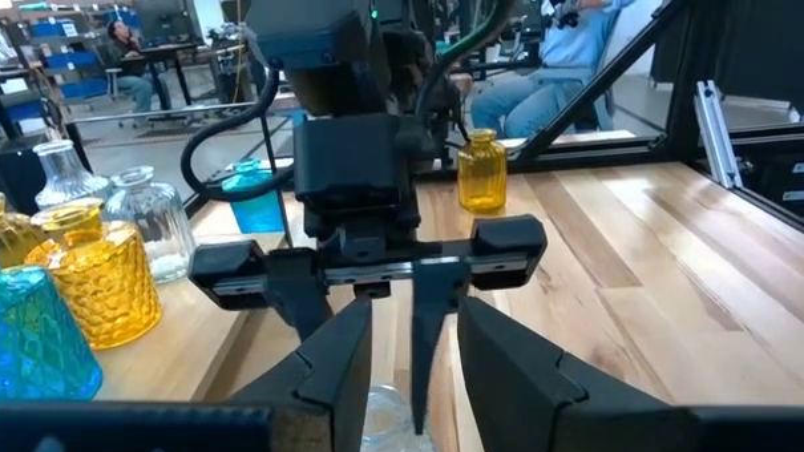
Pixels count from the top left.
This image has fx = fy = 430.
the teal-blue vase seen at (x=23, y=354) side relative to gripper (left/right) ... left
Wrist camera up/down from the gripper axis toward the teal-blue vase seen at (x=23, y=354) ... down
